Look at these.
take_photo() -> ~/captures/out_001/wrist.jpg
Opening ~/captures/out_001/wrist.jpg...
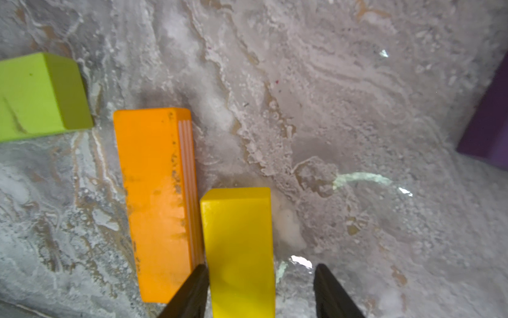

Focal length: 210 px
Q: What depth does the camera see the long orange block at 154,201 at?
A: approx. 3.6 inches
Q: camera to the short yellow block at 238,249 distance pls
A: approx. 3.6 inches
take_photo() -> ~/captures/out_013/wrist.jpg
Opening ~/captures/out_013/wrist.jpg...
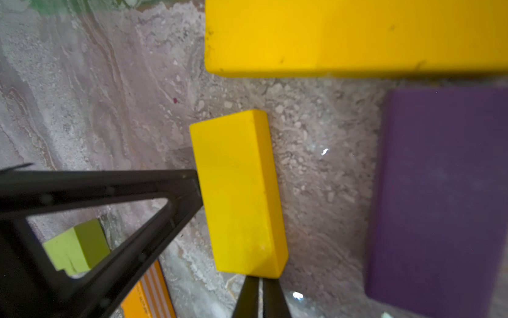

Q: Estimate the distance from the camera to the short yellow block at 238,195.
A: approx. 3.1 inches
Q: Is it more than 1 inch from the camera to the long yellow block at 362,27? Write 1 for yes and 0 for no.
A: 1
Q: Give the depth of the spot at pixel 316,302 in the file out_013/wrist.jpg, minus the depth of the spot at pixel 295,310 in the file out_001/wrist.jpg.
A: -0.9 inches
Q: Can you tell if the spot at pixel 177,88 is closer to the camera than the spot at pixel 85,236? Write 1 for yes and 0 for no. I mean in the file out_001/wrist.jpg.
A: 1
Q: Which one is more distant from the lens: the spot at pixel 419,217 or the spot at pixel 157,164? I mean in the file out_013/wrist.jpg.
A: the spot at pixel 157,164
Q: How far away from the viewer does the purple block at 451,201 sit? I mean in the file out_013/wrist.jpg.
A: approx. 2.0 inches
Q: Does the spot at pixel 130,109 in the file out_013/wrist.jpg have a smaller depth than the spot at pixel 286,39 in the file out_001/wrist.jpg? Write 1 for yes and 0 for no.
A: 0
